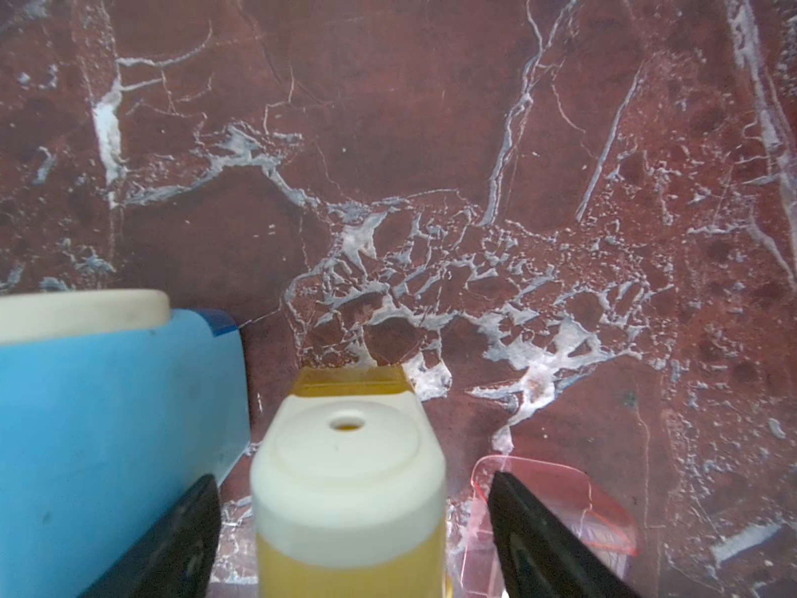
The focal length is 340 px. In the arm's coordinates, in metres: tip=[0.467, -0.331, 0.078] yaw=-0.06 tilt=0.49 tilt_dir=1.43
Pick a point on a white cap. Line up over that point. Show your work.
White cap: pixel (42, 316)
Going straight down, the gripper lands at: (351, 417)
Gap right in the image ≈ -0.068 m
Gap up in the image ≈ 0.047 m
Image right, in the arm's axes = (cos(yaw), sin(yaw)) = (cos(-0.06), sin(-0.06)) = (0.998, -0.060)
Image up, in the arm's axes = (-sin(yaw), cos(yaw)) = (0.060, 0.998)
Move = gap right × image right + gap up × image up = -0.068 × (0.998, -0.060) + 0.047 × (0.060, 0.998) = (-0.065, 0.051) m
Target = tip + move = (0.467, -0.331) + (-0.065, 0.051) = (0.402, -0.280) m
Length of the move = √((-0.065)² + 0.051²) = 0.083 m
Lined up to begin with (within 0.02 m)? 0.083 ≥ 0.02, so no
